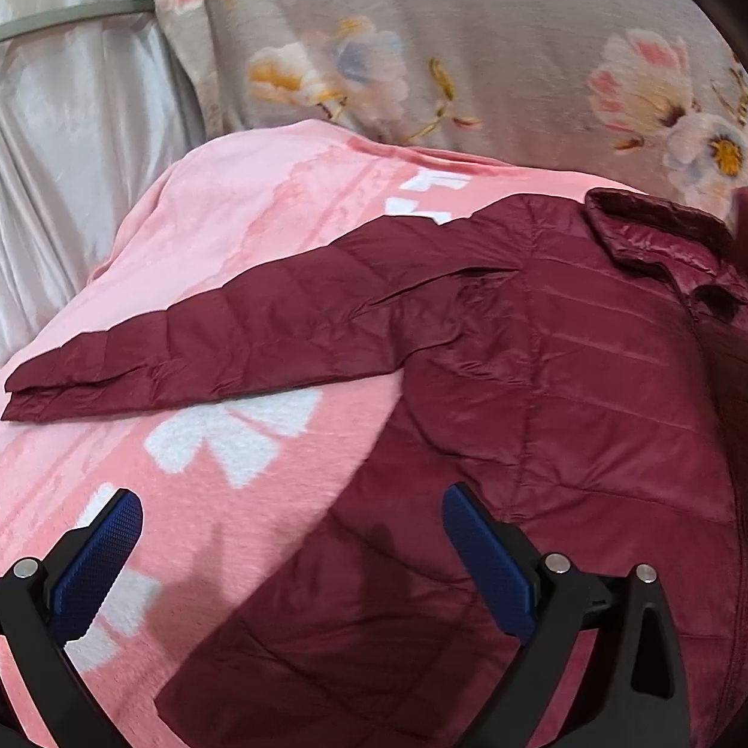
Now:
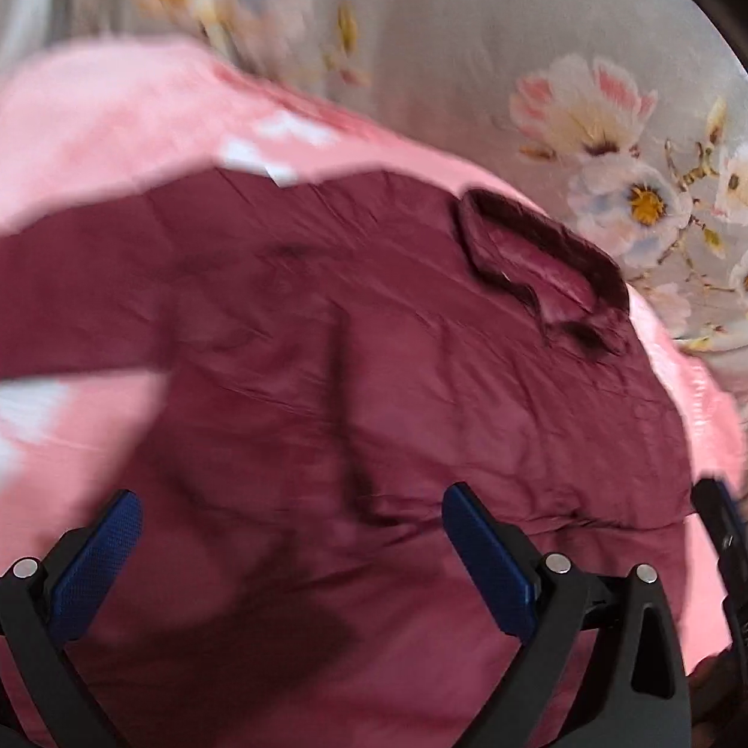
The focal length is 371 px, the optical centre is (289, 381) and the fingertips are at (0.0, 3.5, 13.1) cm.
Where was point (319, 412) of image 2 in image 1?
[531, 384]
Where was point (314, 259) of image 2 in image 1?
[491, 274]
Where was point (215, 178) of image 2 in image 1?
[390, 223]
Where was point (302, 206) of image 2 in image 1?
[466, 237]
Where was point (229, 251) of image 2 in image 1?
[428, 277]
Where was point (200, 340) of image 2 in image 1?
[431, 344]
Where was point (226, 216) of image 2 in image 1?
[413, 251]
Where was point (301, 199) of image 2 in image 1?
[463, 231]
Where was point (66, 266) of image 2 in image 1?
[288, 305]
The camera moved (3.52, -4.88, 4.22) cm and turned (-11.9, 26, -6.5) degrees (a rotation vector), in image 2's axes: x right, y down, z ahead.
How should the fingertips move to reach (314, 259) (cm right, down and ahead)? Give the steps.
Match in image 1: (491, 274)
Lens distortion: too large to triangulate
Depth by eye: about 25.4 cm
Right of the camera: about 1.7 cm
Down from the camera: about -8.7 cm
Offset = (right, down, depth) - fingertips = (1.7, -8.7, 25.4) - (0.0, 3.5, 13.1) = (1.7, -12.2, 12.3) cm
Would the fingertips close on that exact spot? no
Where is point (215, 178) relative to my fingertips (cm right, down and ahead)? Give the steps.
Match in image 1: (390, 223)
Lens distortion: too large to triangulate
Depth by eye: about 27.2 cm
Right of the camera: about -6.2 cm
Down from the camera: about -16.9 cm
Offset = (right, down, depth) - fingertips = (-6.2, -16.9, 27.2) - (0.0, 3.5, 13.1) = (-6.2, -20.4, 14.1) cm
Would the fingertips close on that exact spot? no
